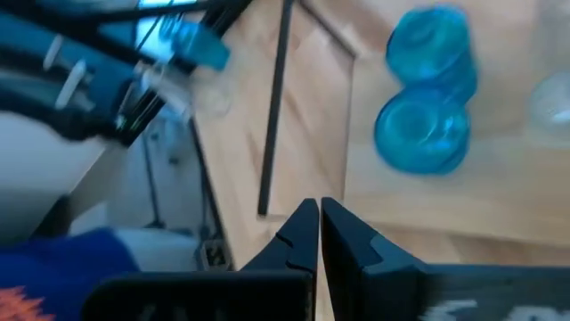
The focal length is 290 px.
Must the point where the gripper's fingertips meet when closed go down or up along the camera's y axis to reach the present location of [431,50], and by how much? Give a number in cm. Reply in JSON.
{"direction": "up", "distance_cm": 9.9}

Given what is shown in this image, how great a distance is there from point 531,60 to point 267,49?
1.286ft

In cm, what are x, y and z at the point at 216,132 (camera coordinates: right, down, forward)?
(-14.6, -5.6, 57.7)

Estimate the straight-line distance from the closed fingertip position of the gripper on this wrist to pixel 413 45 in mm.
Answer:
169

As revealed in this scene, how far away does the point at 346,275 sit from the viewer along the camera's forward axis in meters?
0.070

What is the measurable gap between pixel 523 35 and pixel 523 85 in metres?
0.047

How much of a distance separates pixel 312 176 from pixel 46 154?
3.607 m

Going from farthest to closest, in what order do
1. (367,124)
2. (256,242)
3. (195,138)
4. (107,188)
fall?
1. (107,188)
2. (195,138)
3. (256,242)
4. (367,124)

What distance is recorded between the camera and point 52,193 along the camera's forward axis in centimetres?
338.4

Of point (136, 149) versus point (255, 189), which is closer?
point (255, 189)

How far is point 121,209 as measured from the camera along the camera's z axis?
267.8cm

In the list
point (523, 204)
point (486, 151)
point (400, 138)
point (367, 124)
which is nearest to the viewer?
point (400, 138)

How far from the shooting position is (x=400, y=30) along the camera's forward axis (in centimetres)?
22.5

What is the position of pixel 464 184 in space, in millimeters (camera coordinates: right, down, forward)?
(160, 22, 266)

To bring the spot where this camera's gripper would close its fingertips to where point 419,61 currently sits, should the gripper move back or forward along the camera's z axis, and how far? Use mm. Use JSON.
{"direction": "forward", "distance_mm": 109}

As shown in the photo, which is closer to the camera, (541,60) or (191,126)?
(541,60)

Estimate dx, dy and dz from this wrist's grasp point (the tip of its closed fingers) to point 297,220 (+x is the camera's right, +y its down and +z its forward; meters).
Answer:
(-0.008, -0.001, -0.025)

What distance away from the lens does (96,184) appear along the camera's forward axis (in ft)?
10.289

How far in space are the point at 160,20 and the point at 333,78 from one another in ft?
1.207

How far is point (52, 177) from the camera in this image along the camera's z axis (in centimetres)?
321.4

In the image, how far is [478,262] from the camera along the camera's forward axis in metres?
0.286

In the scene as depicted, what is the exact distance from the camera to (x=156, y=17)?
0.547 m

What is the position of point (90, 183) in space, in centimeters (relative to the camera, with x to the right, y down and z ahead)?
(-226.0, 25.4, 324.4)

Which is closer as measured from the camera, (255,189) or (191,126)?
(255,189)

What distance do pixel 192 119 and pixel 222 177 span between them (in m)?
0.178

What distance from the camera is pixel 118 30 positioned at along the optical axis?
0.548m

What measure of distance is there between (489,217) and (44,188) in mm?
4263
